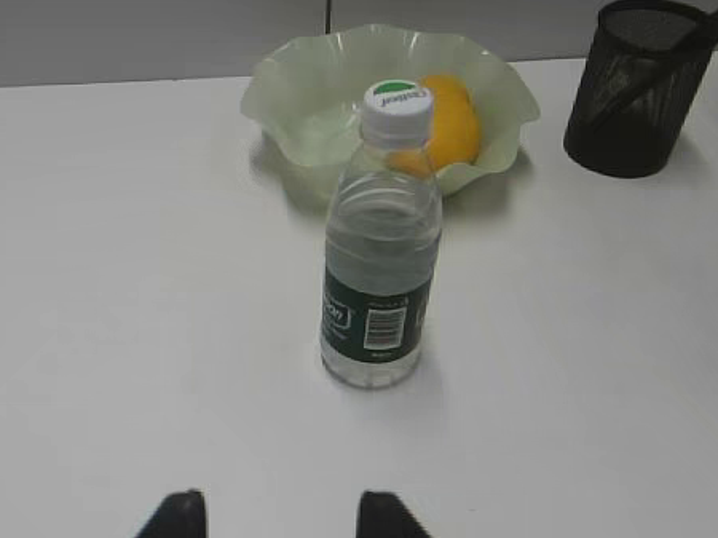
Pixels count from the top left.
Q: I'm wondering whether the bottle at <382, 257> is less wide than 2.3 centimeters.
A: No
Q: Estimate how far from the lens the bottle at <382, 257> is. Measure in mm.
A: Around 381 millimeters
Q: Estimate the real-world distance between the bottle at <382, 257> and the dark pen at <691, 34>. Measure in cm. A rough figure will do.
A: Around 32 centimeters
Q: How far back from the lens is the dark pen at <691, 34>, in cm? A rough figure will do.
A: Around 53 centimeters
